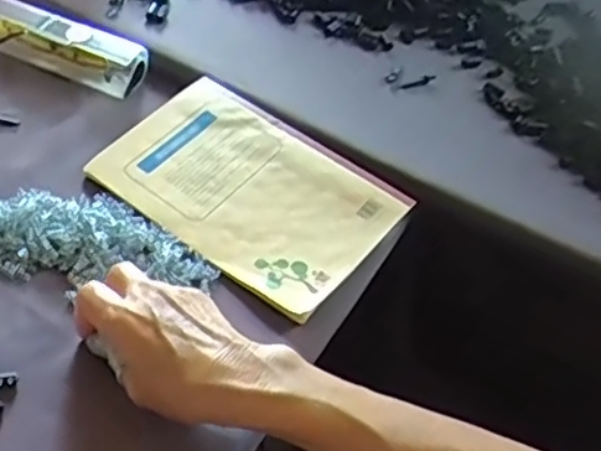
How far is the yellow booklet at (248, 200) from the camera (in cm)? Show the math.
Edges: (142, 120), (358, 267)
Actual span ≈ 19.6 cm
Apparent span = sqrt((358 - 142)^2 + (267 - 120)^2) = 261 px
Focal length ≈ 740 px
Depth = focal length * actual span / apparent span = 740 * 19.6 / 261 = 55.6 cm
